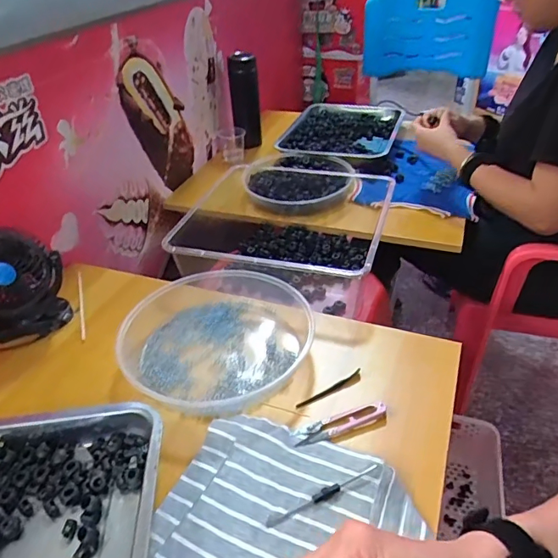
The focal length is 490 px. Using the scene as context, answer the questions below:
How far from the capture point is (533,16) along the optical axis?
2.630 feet

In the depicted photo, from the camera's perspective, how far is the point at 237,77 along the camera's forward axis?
43.78 inches

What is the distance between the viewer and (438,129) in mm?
944

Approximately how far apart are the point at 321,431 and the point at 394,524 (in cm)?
11.2

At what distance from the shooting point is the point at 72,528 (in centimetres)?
42.2

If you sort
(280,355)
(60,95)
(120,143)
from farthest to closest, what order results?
1. (120,143)
2. (60,95)
3. (280,355)

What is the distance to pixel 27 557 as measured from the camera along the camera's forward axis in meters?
0.411

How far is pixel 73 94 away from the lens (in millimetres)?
721

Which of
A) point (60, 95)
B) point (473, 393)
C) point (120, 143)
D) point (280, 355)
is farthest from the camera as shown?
point (473, 393)

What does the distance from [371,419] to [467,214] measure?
1.847 ft

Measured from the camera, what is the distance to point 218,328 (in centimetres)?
61.7

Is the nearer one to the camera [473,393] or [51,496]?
[51,496]

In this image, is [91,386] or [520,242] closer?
[91,386]

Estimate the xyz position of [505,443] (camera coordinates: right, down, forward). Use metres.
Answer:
(0.506, 0.366, 1.084)

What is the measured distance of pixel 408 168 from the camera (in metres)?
1.090

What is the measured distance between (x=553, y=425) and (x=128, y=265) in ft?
3.306

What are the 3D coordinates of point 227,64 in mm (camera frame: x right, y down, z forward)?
(-116, -486, 1104)

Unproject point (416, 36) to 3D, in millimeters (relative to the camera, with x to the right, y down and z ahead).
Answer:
(423, -743, 1494)

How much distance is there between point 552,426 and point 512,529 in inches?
36.88

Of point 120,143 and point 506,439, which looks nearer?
point 120,143

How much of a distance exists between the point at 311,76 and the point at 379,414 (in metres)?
1.515

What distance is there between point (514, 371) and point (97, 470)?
111.4 cm

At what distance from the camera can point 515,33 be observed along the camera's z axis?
7.913 feet
